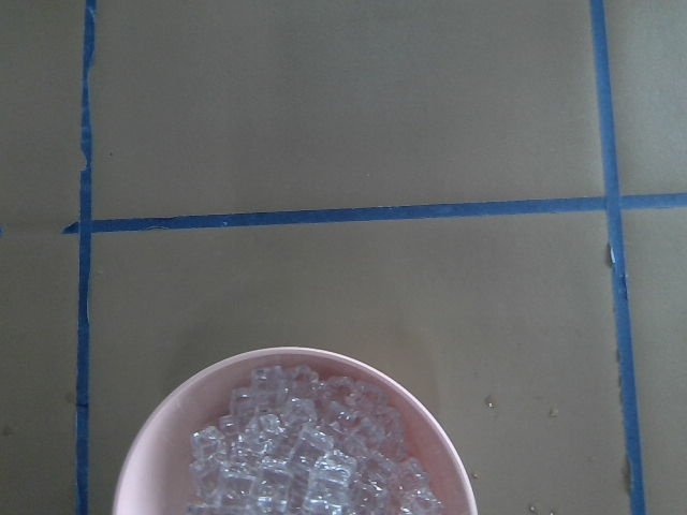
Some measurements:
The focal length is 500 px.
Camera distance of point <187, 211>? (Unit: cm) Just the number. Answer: 39.2
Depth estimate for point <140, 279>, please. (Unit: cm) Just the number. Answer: 39.1
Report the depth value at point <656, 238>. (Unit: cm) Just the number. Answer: 36.2
